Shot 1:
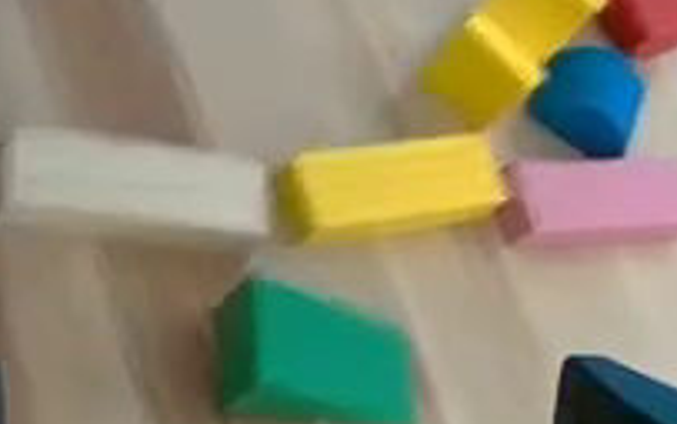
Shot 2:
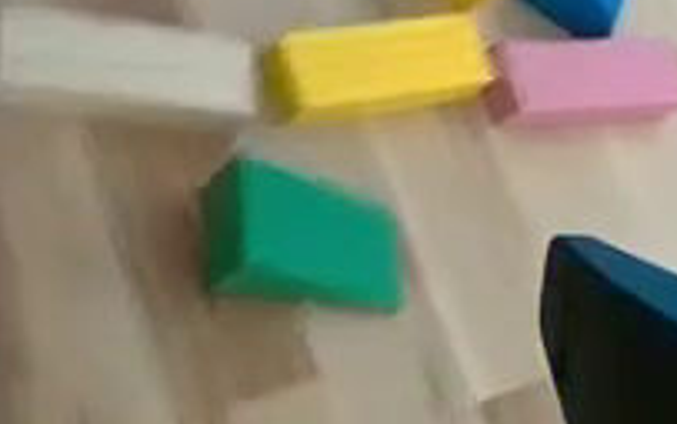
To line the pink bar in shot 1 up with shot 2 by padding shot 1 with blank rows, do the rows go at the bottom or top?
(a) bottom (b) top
a
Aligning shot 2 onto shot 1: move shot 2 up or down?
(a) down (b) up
a
